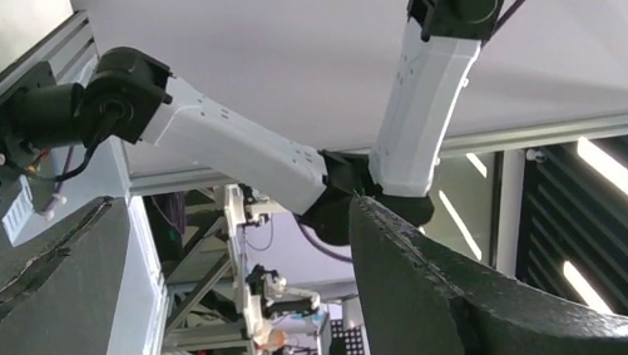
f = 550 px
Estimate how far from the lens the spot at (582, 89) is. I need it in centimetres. 91.5 centimetres.
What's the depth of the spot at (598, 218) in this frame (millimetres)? 3657 millimetres from the camera.
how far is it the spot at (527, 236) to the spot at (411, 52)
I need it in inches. Estimated: 172.8 inches.
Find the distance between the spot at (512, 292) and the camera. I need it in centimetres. Somewhere near 8.6 centimetres.
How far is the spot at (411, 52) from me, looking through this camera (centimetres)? I'd say 52.0 centimetres.
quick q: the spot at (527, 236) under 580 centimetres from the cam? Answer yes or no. yes
